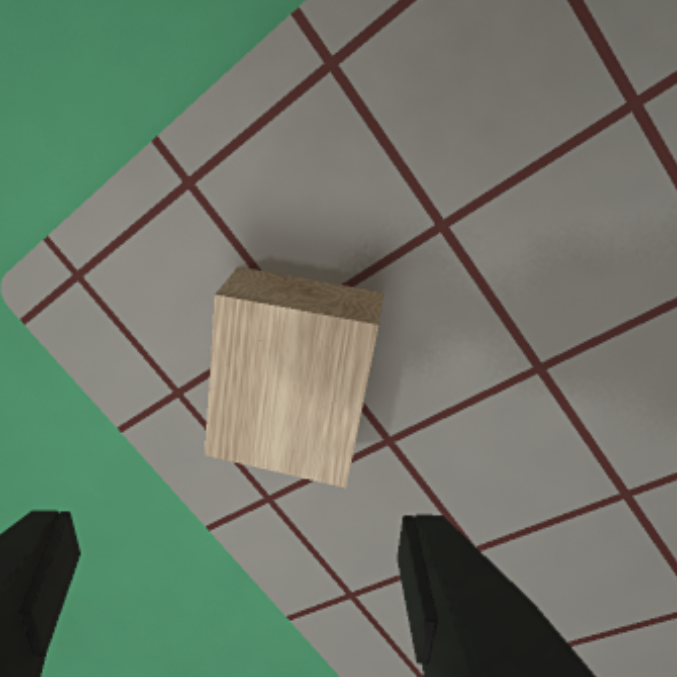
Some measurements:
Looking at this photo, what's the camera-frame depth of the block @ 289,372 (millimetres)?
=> Roughly 188 millimetres.
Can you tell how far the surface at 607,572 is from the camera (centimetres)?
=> Roughly 23.7 centimetres from the viewpoint.
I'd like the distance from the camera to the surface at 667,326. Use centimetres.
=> I'd estimate 19.4 centimetres.
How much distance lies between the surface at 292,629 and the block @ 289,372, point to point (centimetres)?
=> Just about 14.8 centimetres.
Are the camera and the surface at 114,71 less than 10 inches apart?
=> Yes.
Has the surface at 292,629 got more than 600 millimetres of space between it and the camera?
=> No.
